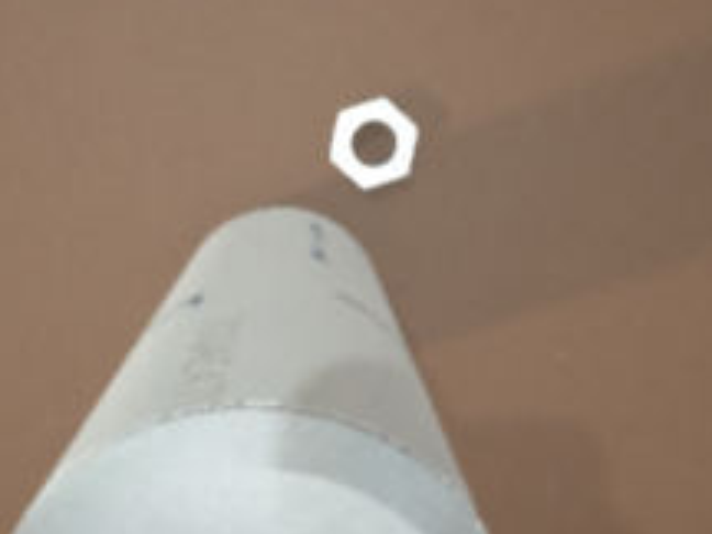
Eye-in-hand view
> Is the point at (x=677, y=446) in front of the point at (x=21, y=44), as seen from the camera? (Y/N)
N
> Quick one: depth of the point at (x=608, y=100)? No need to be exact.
Roughly 0.20m.
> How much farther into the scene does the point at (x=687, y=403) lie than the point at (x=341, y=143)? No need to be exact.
Around 0.04m, I think.
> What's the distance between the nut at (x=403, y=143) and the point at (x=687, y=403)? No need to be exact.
Straight line: 0.12m.
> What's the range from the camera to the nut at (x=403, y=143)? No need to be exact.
It's roughly 0.18m from the lens.
